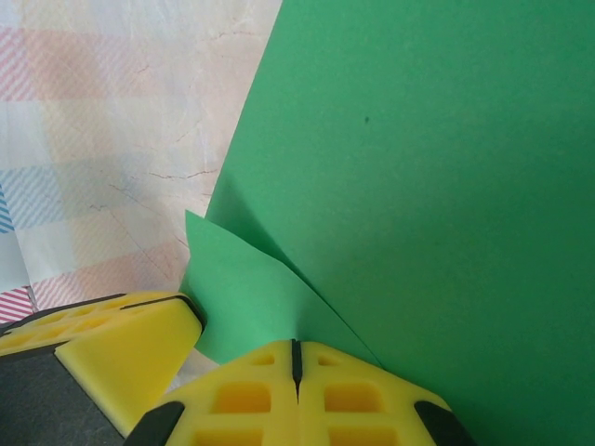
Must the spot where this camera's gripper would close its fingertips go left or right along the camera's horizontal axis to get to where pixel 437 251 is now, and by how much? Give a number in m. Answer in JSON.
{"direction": "right", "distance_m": 0.022}

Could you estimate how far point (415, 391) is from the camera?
6.5 cm

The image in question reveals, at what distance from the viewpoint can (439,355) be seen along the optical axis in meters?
0.065

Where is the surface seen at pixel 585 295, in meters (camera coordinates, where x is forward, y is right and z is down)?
(0.048, 0.038, 0.009)

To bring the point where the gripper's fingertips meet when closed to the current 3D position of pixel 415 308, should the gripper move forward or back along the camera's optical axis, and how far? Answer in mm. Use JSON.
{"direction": "back", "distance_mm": 27}

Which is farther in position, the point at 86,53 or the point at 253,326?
the point at 86,53

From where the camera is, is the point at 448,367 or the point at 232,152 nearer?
the point at 448,367

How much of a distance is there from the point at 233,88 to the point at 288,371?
65mm

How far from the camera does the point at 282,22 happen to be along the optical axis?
7.1cm

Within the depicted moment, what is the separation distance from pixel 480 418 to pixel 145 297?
113mm

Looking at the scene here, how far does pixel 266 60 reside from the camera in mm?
77

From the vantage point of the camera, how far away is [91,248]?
21.6 centimetres

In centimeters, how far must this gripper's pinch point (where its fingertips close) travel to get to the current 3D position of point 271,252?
2.9

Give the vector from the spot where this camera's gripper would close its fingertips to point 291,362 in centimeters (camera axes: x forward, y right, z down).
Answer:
(-1.5, -0.2, -0.6)

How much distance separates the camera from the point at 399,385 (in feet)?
0.222

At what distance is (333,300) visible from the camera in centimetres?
8.0

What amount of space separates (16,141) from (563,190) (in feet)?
1.219

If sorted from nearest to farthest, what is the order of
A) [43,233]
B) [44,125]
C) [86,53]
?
1. [86,53]
2. [44,125]
3. [43,233]

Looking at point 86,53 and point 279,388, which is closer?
point 279,388

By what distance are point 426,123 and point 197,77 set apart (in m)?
0.065

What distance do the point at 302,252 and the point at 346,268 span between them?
1.2 centimetres

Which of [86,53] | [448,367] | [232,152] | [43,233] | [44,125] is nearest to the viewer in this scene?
[448,367]

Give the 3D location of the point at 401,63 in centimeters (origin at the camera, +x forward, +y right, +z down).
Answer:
(5.7, 1.7, -2.5)

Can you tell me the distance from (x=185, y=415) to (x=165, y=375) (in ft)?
0.197

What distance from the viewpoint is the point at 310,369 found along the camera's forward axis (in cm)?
7.5

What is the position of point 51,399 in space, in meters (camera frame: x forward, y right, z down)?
(0.100, -0.067, 0.048)

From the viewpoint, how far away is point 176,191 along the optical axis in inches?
4.76
